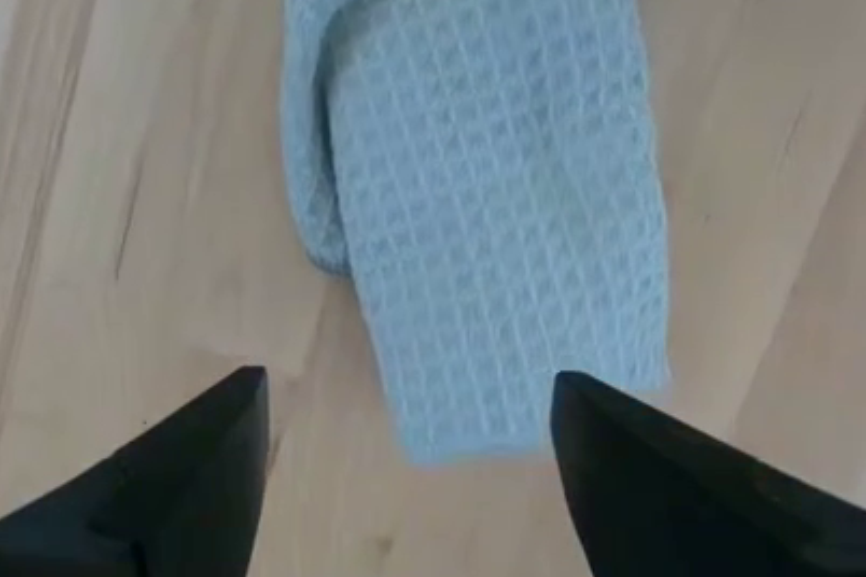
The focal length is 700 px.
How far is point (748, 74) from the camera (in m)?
0.207
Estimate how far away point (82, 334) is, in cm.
23.2
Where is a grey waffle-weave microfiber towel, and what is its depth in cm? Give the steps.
Position in the image: (470, 132)
Edges: (290, 194), (654, 150)
Size in pixels = √((654 − 290)² + (194 − 150)²) = 367 px
Actual size ≈ 10.5 cm
Depth = focal length × actual size ÷ size in pixels = 700 × 10.5 ÷ 367 = 20.0 cm
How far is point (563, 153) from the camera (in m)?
0.194
